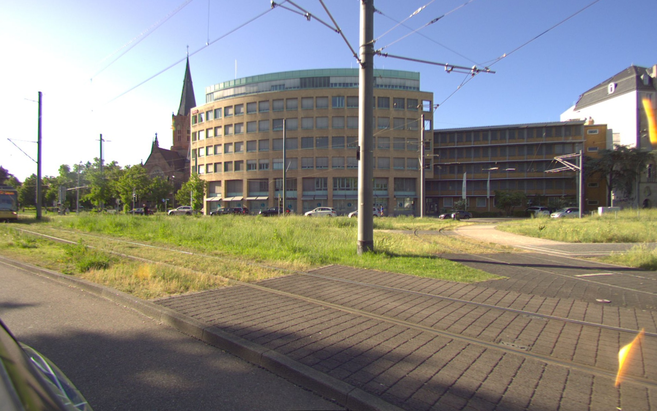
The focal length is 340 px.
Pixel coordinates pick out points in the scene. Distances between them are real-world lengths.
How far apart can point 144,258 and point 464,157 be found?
66063mm

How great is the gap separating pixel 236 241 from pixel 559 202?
61944 millimetres

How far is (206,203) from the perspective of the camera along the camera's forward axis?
229 ft

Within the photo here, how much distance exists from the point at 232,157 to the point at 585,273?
63913 millimetres

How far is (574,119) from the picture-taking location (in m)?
65.9

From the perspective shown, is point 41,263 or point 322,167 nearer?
point 41,263

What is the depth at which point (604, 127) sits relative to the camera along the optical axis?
6016cm

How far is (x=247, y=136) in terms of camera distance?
64395mm

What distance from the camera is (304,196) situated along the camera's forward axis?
6171cm

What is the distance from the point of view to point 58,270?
733 centimetres

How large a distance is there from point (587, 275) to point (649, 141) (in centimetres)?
6866

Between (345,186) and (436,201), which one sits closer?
(345,186)

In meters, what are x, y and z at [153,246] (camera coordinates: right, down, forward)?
(-6.29, 1.51, 12.65)

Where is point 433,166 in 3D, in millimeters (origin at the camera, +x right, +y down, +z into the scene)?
(20294, -6839, 63161)

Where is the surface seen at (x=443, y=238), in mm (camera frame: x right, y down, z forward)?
(5439, 1492, 15459)

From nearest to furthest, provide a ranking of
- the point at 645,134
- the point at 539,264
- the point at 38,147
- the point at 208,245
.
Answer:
the point at 539,264
the point at 208,245
the point at 38,147
the point at 645,134

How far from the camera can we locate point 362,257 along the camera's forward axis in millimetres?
9103

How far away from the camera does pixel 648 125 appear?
54926mm

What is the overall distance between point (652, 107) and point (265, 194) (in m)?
66.0

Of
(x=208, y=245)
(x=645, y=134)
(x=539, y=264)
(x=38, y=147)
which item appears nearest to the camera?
(x=539, y=264)

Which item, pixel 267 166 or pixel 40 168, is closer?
pixel 40 168

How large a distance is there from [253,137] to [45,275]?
58.7m

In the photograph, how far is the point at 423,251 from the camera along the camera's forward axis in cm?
961
